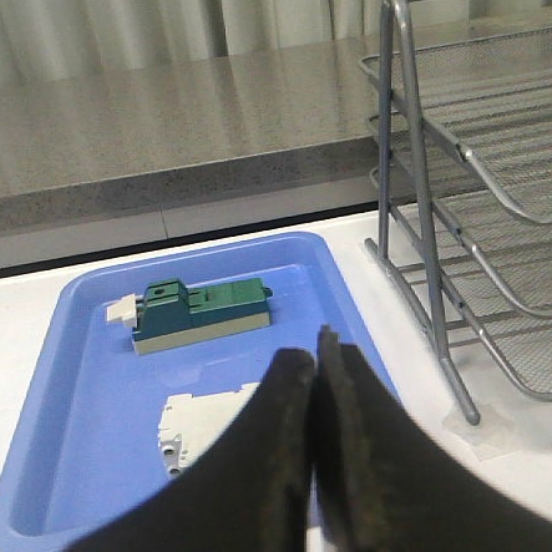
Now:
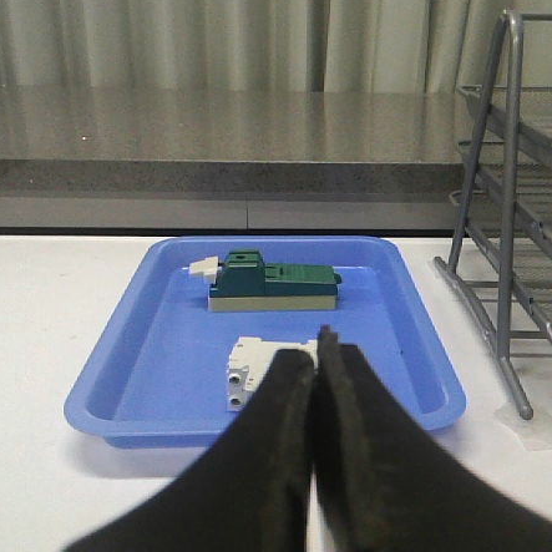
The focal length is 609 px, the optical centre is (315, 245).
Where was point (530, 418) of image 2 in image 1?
[477, 423]
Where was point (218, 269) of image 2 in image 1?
[137, 309]
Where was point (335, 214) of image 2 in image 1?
[257, 208]
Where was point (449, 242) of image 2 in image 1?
[378, 215]
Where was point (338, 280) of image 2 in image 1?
[268, 294]
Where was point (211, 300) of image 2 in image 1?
[136, 344]
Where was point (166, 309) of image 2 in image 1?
[90, 360]
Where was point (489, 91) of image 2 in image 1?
[387, 73]
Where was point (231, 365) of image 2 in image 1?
[162, 437]
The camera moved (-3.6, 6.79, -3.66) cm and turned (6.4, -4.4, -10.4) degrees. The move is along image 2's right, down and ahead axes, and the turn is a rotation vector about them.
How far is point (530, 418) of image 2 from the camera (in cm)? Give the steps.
Match in image 1: (477, 423)
Lens distortion: small
Without the rotation = (477, 423) rotated by (-6.4, 4.4, 10.4) degrees = (492, 537)
Shift in y = 537 − 418 = 119 px
Pixels from centre = 537 − 245 = 292 px
Depth = (focal length × move down − pixels from centre × move ahead) / shift = (609 × 6.79 − 292 × (-3.66)) / 119 = (4135.11 − (-1068.72)) / 119 = 5203.83 / 119 = 43.7 cm
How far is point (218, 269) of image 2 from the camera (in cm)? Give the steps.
Match in image 1: (137, 309)
Lens distortion: small
Without the rotation = (137, 309) rotated by (-6.4, 4.4, 10.4) degrees = (170, 347)
Shift in y = 347 − 269 = 78 px
Pixels from centre = 347 − 245 = 102 px
Depth = (focal length × move down − pixels from centre × move ahead) / shift = (609 × 6.79 − 102 × (-3.66)) / 78 = (4135.11 − (-373.32)) / 78 = 4508.43 / 78 = 57.8 cm
